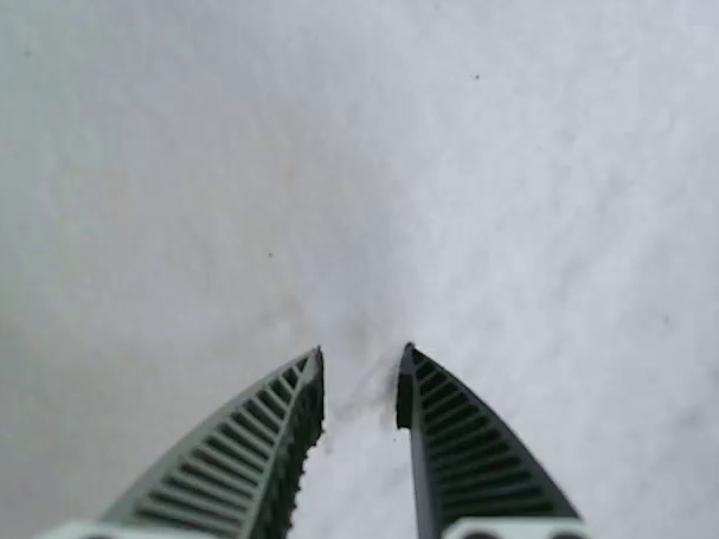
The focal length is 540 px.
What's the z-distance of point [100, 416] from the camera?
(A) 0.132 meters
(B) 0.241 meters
A
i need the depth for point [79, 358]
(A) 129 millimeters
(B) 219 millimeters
A
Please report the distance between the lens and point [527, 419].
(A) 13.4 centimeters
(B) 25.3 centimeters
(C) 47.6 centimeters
A
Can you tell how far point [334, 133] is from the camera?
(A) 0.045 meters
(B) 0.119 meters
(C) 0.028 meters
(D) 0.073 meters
B
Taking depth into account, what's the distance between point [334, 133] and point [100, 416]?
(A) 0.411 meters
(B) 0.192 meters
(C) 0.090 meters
C
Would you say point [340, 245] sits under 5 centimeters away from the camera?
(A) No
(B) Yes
A
